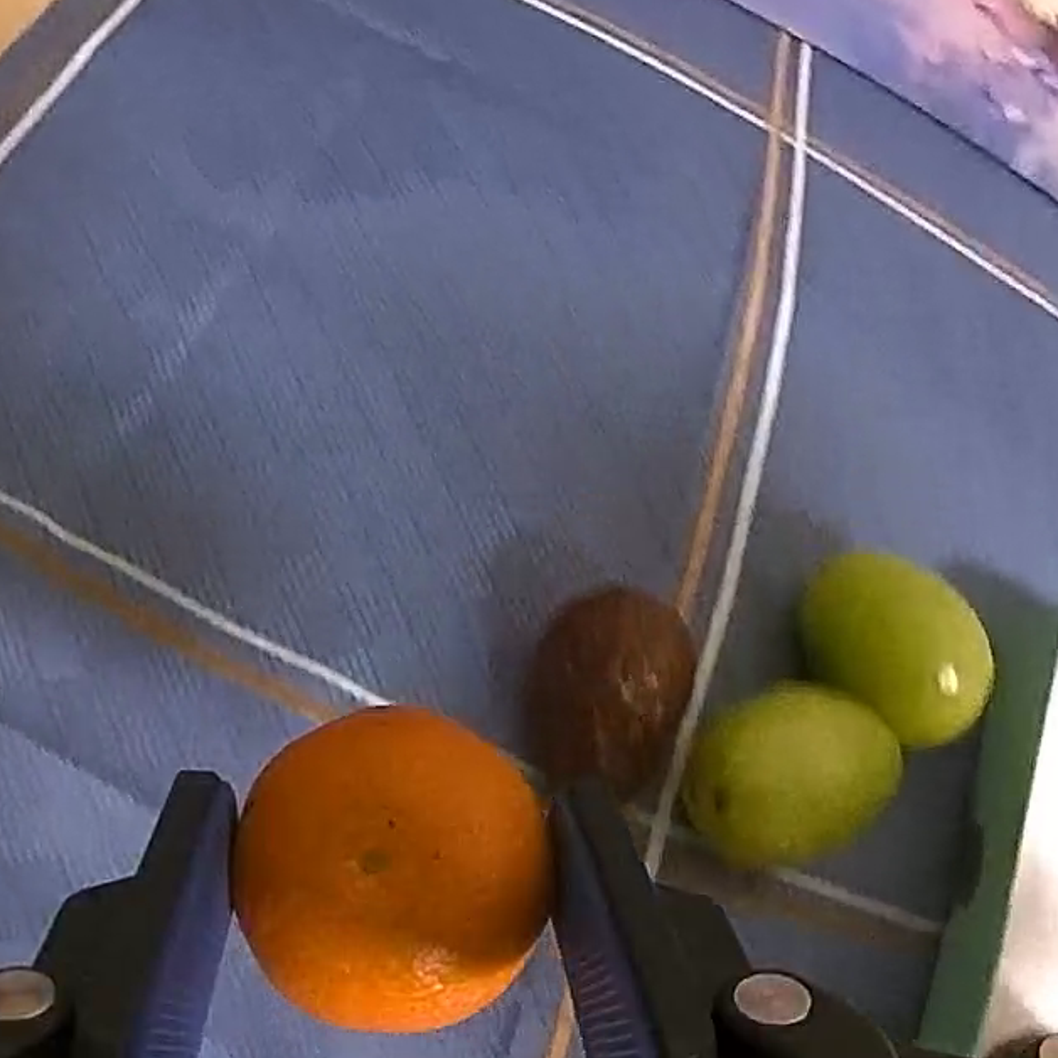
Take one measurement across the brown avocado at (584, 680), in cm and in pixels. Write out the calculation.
Physical size ~ 3.2 cm
Edges: (525, 663), (685, 710)
Apparent size = sqrt((685 - 525)**2 + (710 - 663)**2) = 167 px
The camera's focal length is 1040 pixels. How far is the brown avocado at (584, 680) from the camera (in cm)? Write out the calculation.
Distance = focal length * physical size / apparent size = 1040 * 3.2 / 167 = 19.9 cm
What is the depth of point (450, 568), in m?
0.216
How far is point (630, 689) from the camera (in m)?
0.187
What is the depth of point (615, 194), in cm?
26.7
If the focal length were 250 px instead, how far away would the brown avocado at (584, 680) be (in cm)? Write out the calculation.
Distance = focal length * physical size / apparent size = 250 * 3.2 / 167 = 4.8 cm
